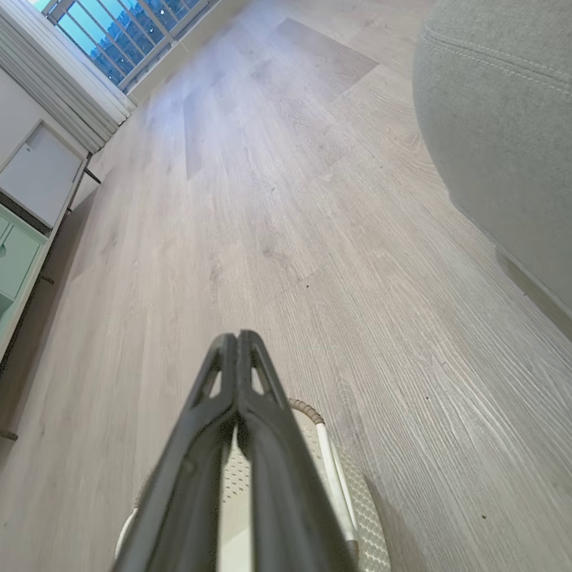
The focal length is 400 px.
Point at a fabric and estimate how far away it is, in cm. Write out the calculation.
Location: (30, 49)
Opposite edges: (5, 71), (50, 24)
Size in pixels = sqrt((50 - 5)^2 + (71 - 24)^2) = 65 px
Actual size: about 51.7 cm
Depth = focal length * actual size / size in pixels = 400 * 51.7 / 65 = 318.2 cm
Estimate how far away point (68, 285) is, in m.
1.921
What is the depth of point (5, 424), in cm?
145.7
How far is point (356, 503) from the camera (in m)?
0.422
